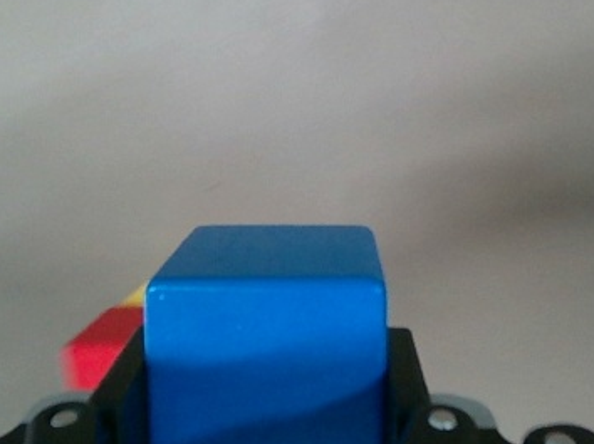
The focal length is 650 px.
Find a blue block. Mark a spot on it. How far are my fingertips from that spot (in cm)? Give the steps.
Where the fingertips would meet: at (276, 364), depth ≈ 16.4 cm
Blue block: at (265, 317), depth ≈ 13.7 cm
Ahead = object depth - fingertip depth = 13.7 - 16.4 = -2.7 cm
Right of the fingertips ≈ -0.1 cm
Down from the fingertips ≈ -2.0 cm
Straight-line distance = √(ahead² + right² + down²) = √((-2.7)² + (-0.1)² + (-2.0)²) = 3.4 cm
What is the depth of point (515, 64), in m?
0.352
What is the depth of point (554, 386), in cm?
37.8
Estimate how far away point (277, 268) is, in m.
0.145
